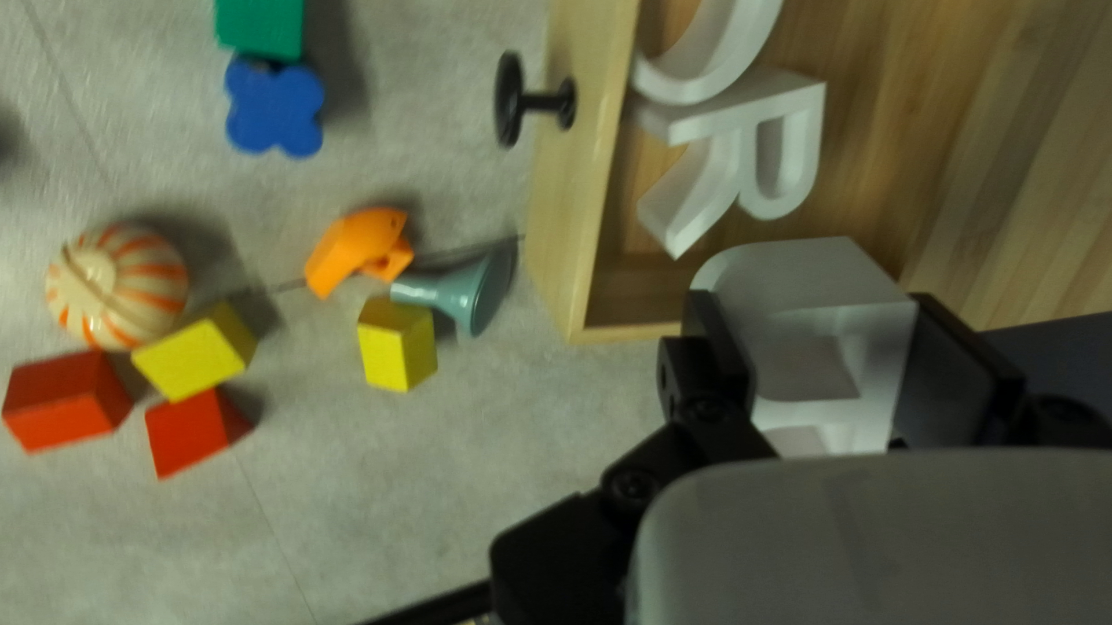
Input: If I want to set a napkin beside the yellow block at x=396, y=343 on the side facing the white block letter at x=823, y=313, which side of the yellow block at x=396, y=343 is that in the image, right or left?
Output: Right
Input: Making a two-panel strip of the white block letter at x=823, y=313 and the black knob at x=509, y=100 arranged as they are in the photo, which panel goes on the right, the white block letter at x=823, y=313 or the black knob at x=509, y=100?
Output: The white block letter
Input: Reading the picture upward from its lower edge, which comes last, the white block letter at x=823, y=313 or the black knob at x=509, y=100?
Output: The black knob
Input: To check whether a tray fits between them, you run a ruler from the curved white letter at x=706, y=58 toward the yellow block at x=396, y=343. Which way in the picture does it point, left or right?
Output: Left
Input: Measuring in pixels up from the bottom edge of the photo, is the curved white letter at x=706, y=58 at a lesser height than the white block letter at x=823, y=313?
Output: No
